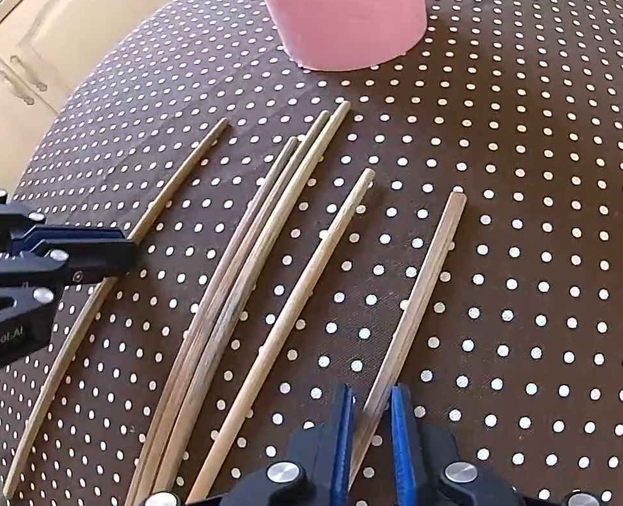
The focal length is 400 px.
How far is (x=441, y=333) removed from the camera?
11.3cm

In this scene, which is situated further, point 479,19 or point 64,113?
point 64,113

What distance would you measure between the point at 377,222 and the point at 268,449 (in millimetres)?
83

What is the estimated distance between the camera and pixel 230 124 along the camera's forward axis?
17.5cm

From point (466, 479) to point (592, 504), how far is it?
0.091ft

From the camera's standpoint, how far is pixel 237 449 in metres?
0.117

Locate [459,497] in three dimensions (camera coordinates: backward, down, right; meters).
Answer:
(-0.064, 0.048, 0.028)

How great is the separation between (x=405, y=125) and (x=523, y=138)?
0.150 ft

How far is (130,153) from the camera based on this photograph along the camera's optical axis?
0.632ft

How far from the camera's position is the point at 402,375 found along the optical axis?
111 mm

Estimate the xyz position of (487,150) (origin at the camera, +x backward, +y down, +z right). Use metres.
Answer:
(-0.132, -0.039, 0.062)

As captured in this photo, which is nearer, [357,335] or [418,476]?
[418,476]

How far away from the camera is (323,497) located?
0.070m

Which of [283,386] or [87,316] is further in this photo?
[87,316]

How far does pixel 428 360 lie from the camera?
111mm

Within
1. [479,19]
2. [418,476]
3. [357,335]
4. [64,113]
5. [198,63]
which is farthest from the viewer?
[64,113]

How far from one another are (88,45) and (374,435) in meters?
0.971

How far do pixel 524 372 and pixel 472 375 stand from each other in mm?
16

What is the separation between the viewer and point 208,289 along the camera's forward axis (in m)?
0.140

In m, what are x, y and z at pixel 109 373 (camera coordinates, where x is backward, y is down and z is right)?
(-0.145, 0.046, -0.085)

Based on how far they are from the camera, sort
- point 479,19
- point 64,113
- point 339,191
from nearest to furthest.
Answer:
point 339,191
point 479,19
point 64,113

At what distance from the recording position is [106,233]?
0.481 feet

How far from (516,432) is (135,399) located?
0.440ft
